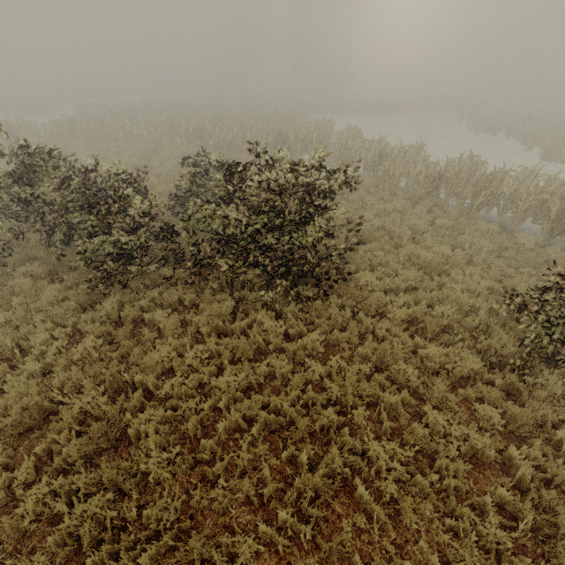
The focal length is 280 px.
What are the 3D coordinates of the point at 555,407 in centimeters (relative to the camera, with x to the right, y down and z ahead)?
(480, 220, 496)

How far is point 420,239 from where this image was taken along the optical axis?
1007 centimetres

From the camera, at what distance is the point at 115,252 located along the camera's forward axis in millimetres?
6957

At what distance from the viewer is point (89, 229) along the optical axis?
22.2 ft

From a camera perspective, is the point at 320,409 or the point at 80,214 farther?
the point at 80,214

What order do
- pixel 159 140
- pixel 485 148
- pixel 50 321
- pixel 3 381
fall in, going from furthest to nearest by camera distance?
pixel 485 148
pixel 159 140
pixel 50 321
pixel 3 381

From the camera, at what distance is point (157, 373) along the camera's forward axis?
543cm

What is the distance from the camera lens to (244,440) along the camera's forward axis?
4719 mm

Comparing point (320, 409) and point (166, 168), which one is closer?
point (320, 409)

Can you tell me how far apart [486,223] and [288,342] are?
973 cm

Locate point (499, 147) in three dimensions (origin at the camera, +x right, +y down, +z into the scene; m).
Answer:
(19.41, -12.06, 25.30)

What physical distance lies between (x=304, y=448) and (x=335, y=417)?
2.50ft

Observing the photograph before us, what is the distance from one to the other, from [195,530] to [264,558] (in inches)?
38.5

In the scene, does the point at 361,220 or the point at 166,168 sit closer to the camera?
the point at 361,220

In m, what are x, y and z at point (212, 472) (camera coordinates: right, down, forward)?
(-1.04, 2.82, 4.19)

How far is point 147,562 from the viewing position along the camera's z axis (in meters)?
3.41

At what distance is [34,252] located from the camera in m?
8.34

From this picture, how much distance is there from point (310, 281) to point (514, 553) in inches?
221

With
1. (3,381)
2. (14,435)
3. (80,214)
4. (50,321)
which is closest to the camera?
(14,435)

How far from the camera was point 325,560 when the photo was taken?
3.56m

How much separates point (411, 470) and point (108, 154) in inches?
923

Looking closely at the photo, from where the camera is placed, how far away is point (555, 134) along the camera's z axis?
878 inches
